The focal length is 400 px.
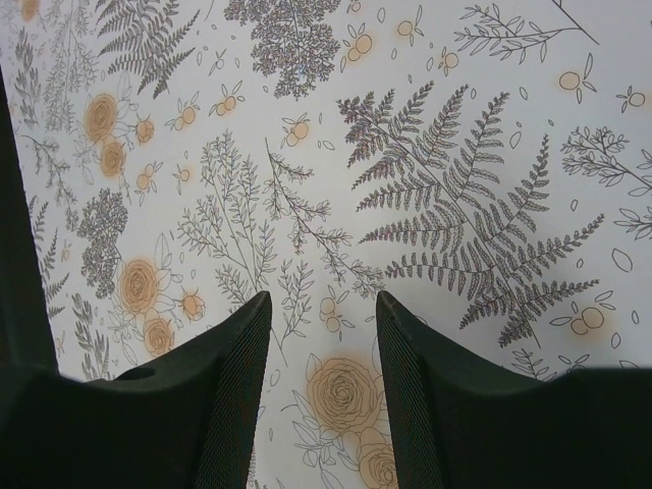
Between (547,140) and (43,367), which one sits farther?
(43,367)

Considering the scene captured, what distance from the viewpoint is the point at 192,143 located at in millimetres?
277

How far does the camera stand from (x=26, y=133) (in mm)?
370

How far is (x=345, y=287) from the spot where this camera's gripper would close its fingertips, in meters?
0.071

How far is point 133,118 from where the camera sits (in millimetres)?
306

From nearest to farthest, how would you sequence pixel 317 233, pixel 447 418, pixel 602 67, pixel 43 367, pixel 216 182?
pixel 447 418
pixel 602 67
pixel 317 233
pixel 216 182
pixel 43 367

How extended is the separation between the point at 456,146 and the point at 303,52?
0.114m

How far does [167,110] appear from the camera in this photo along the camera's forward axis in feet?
0.952

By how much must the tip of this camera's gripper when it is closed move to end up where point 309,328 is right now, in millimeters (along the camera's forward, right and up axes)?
(78, -8, -26)

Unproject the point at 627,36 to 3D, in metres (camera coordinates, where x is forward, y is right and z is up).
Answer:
(0.172, 0.130, 0.092)

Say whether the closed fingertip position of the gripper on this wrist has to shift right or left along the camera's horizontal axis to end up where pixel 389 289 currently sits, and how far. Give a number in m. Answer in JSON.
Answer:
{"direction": "right", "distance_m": 0.034}

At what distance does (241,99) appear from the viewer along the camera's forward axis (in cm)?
26.1

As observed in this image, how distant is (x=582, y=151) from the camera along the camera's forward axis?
175mm

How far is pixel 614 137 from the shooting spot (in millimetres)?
171

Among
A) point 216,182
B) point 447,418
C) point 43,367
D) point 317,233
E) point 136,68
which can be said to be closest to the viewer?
point 447,418

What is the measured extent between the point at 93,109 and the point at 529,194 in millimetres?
335

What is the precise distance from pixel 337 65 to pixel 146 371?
207 millimetres

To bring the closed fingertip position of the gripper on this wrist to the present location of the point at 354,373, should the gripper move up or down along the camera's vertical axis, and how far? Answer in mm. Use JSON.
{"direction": "down", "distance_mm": 47}

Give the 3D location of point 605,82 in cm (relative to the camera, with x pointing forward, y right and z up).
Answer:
(17.4, 12.3, 7.3)

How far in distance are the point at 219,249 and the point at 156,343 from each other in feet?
0.277

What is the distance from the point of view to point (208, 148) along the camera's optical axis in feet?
0.886

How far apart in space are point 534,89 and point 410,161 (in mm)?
65

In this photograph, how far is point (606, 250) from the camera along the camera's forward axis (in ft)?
0.553

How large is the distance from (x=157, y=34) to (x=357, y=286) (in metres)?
0.250

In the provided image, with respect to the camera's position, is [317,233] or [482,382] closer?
[482,382]

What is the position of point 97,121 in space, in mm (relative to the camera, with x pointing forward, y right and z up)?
(325, -188, 104)

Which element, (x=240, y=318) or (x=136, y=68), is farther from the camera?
(x=136, y=68)
